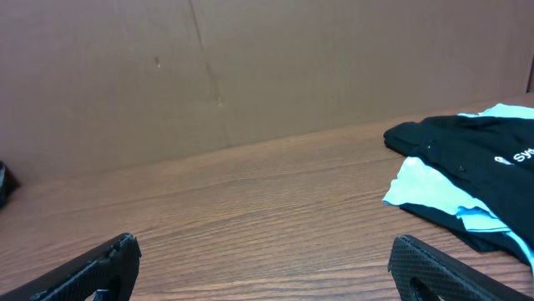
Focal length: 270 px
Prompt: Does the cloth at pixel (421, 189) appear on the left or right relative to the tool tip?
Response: Right.

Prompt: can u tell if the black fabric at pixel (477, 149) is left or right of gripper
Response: Right.

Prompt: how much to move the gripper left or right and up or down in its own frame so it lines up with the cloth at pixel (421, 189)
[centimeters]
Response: Right 20.9 centimeters, down 12.7 centimeters.

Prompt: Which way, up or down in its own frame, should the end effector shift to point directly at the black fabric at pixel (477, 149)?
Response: Down.

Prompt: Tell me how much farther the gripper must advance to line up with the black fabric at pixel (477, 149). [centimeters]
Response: 28.4 centimeters.

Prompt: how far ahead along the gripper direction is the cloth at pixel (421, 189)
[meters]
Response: 0.236 meters.

